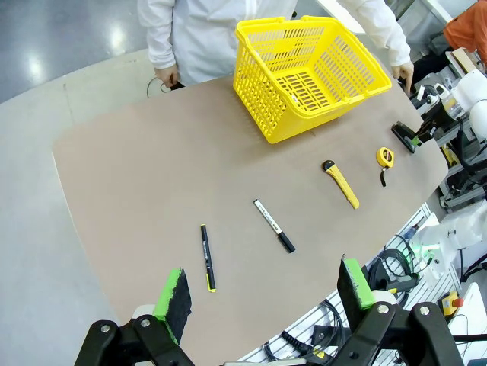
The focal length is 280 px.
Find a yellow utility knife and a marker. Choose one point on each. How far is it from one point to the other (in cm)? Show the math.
Yellow utility knife: pixel (330, 168), depth ≈ 66.8 cm
Marker: pixel (281, 235), depth ≈ 57.5 cm
Gap across the image ≈ 20.4 cm
Depth gap = 66.8 - 57.5 = 9.3 cm
Distance = √(gap across the image² + depth gap²) = √(20.4² + 9.3²) = 22.4 cm
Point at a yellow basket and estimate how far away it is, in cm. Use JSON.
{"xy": [305, 70], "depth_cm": 77.6}
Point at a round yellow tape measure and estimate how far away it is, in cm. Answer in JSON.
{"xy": [384, 154], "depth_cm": 74.6}
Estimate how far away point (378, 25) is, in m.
0.633
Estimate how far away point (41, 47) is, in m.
1.514
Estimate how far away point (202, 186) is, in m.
0.571
